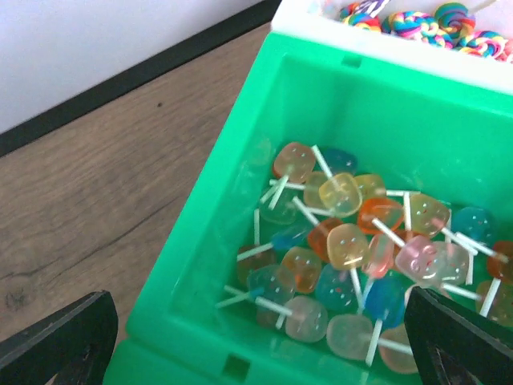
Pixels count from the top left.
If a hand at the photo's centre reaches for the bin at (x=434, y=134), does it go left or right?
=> right
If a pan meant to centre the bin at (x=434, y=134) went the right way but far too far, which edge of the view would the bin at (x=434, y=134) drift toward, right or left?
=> left
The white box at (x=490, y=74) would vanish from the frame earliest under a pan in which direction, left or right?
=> left
